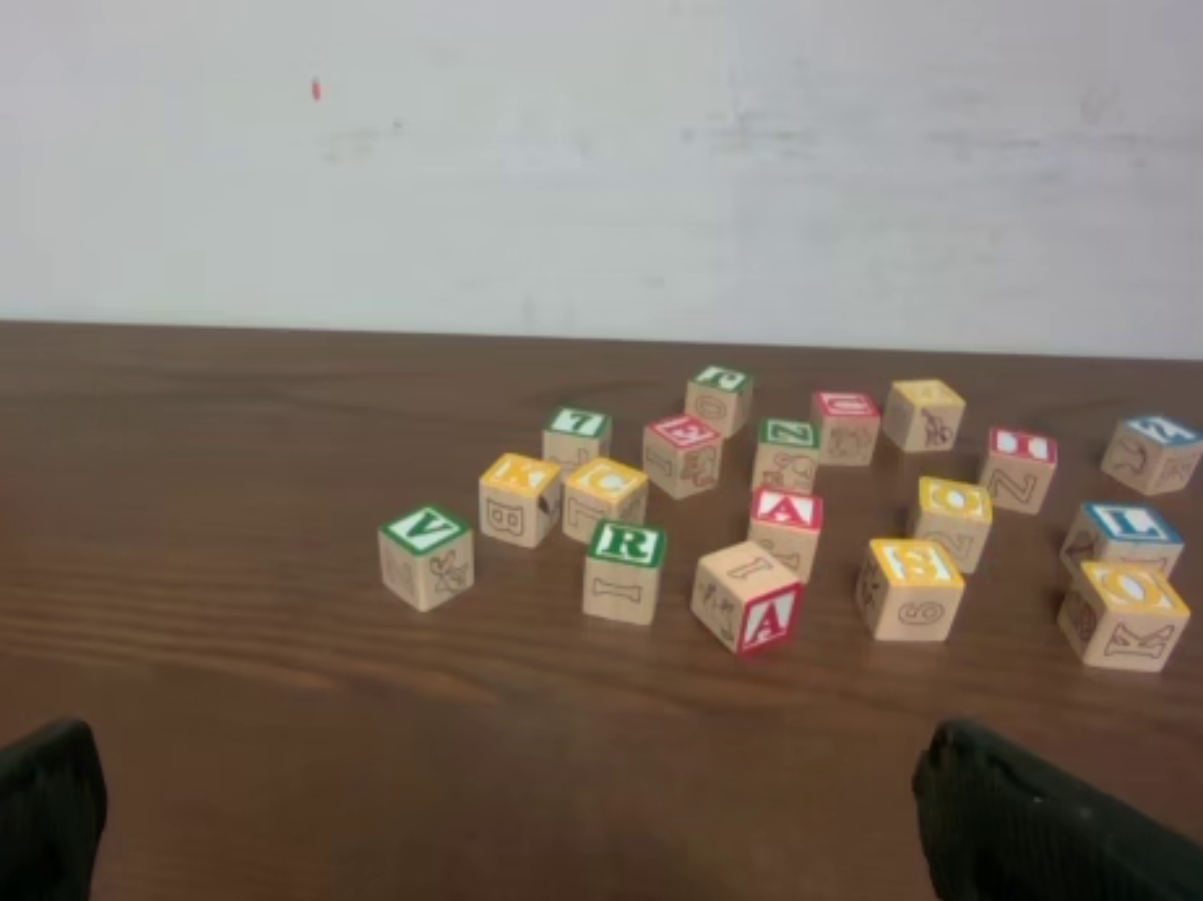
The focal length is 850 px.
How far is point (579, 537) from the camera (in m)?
0.41
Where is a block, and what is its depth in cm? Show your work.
Position in the image: (425, 537)
Edge pixels: (423, 506), (431, 607)
Size in the image = sqrt((431 - 423)^2 + (607 - 506)^2) = 101 px
Real size ≈ 4.4 cm
Distance from the camera = focal length * real size / size in the image = 850 * 4.4 / 101 = 37.0 cm
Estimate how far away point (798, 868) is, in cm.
26.1
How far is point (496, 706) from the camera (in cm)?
32.0
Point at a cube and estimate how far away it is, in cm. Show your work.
Position in the image: (1126, 613)
Edge pixels: (1099, 665), (1148, 567)
Size in the image = sqrt((1148 - 1099)^2 + (665 - 567)^2) = 110 px
Real size ≈ 4.3 cm
Distance from the camera = focal length * real size / size in the image = 850 * 4.3 / 110 = 33.2 cm
